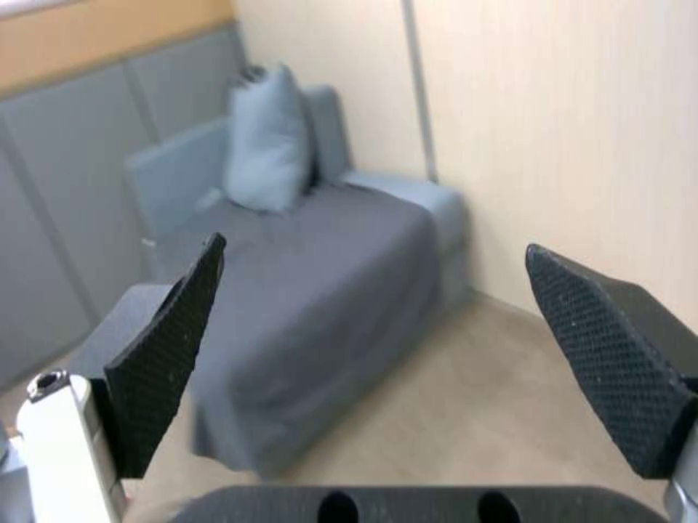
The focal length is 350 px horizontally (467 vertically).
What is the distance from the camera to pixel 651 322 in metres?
0.078

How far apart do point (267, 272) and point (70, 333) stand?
1.238 meters

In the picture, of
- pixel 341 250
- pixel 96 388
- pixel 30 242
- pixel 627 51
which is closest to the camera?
pixel 96 388

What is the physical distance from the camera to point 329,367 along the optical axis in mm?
826

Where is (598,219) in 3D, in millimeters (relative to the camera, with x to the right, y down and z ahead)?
(546, -74, 785)

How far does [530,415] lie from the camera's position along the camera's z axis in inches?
31.07

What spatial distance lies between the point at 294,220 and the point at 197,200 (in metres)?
0.734

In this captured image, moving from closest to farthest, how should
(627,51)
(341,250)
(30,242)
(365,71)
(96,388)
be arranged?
(96,388) → (627,51) → (341,250) → (365,71) → (30,242)

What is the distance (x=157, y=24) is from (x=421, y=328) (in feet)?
5.252

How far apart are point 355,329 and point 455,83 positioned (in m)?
0.564

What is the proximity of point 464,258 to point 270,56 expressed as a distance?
1237 millimetres

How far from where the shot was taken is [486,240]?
105.9cm

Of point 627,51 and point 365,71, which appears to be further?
point 365,71

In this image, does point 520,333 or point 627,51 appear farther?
point 520,333

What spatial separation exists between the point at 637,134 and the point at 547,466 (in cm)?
51.1

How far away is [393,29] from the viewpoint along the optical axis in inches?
41.91

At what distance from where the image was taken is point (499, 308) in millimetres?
1066

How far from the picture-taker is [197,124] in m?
1.795

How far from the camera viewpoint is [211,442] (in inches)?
28.30

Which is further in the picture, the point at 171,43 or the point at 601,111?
the point at 171,43

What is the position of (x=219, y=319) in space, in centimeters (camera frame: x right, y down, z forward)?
(-31.9, 10.2, 86.7)

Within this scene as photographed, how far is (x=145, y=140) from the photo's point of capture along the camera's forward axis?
1670 mm

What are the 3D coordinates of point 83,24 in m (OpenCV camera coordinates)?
(-1.128, -0.758, 1.485)
